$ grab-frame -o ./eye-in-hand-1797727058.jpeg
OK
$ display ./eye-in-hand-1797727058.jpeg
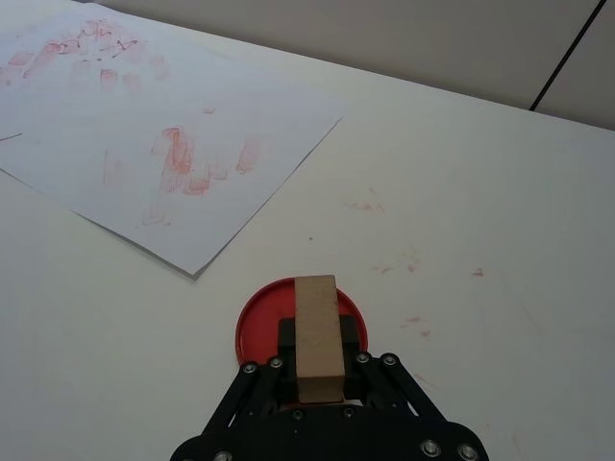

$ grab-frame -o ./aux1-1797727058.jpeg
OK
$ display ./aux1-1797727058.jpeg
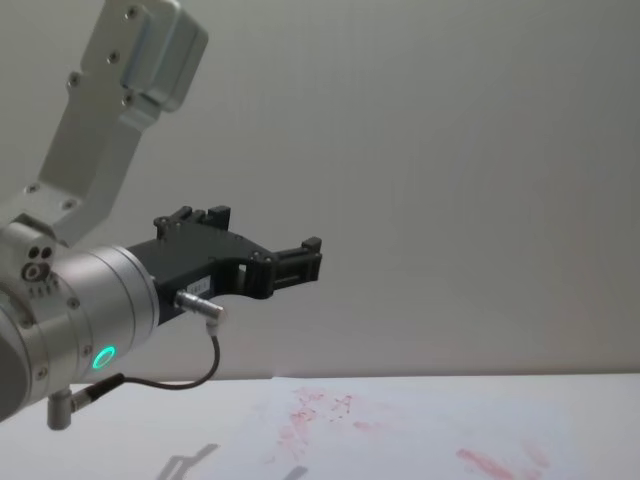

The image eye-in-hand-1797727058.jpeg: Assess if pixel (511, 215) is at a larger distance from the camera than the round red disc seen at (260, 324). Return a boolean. true
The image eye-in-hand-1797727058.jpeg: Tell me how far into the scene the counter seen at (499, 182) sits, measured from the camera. 11.7 inches
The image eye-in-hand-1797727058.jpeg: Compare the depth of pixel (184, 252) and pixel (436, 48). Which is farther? pixel (436, 48)
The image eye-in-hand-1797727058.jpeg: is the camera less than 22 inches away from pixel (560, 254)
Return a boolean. true
